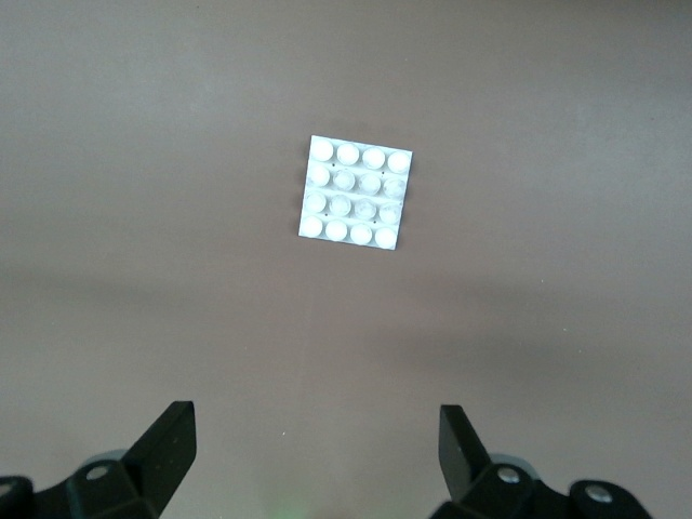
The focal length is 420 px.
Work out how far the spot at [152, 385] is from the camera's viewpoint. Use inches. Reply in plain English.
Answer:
The spot at [152, 385] sits about 23.5 inches away.
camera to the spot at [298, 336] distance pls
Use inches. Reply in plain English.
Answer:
The spot at [298, 336] sits about 22.9 inches away.
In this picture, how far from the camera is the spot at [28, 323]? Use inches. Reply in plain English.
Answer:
Roughly 22.7 inches from the viewpoint.
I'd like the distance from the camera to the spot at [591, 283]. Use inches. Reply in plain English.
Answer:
It's about 22.2 inches away.
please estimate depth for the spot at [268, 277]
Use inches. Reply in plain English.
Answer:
Somewhere near 22.2 inches.
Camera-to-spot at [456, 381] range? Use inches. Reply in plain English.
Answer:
I'd estimate 23.4 inches.
